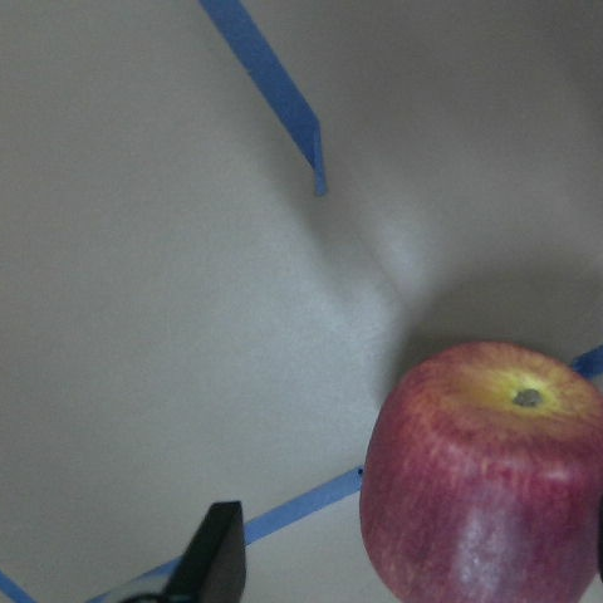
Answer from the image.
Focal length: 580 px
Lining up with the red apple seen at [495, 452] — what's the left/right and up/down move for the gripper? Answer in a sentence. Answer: Move 0.019 metres right and 0.021 metres up to align with the red apple seen at [495, 452].
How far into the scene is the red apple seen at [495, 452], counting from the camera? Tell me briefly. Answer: 0.148 metres, roughly.
